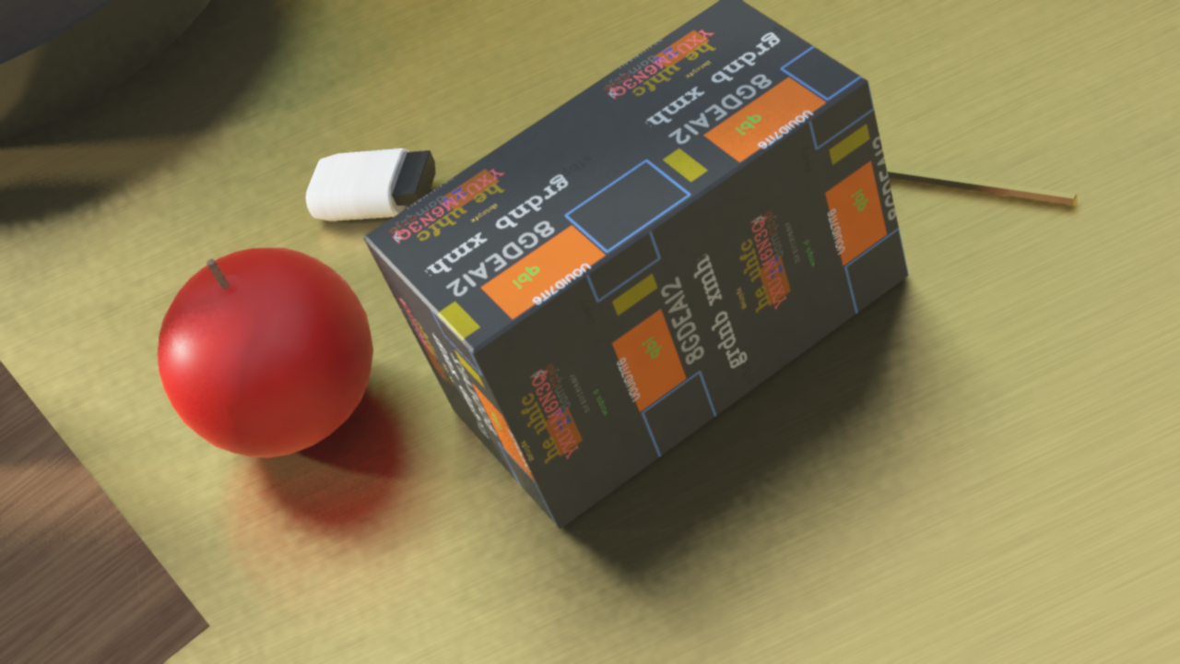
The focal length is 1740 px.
Is it the point at (749, 343) or the plug near (369, 183) that's closer to the camera?
Going with the point at (749, 343).
Need depth of the box near (648, 252) from the camera. (in cm)
I'd estimate 44.2 centimetres.
Could you estimate how far the point at (510, 480) is from the camera, in cm?
Around 49.7 centimetres.
The point at (910, 272) closer than 90 centimetres to the lens? Return a boolean.
True
How far does the camera sit from the point at (493, 409), in cm?
Around 45.2 centimetres.
Next: the point at (1168, 75) or the point at (836, 554), which is closer to the camera?
The nearer one is the point at (836, 554).
How far does the point at (487, 254) lie from the point of view of this shot, in cm?
Looks like 44.8 centimetres.
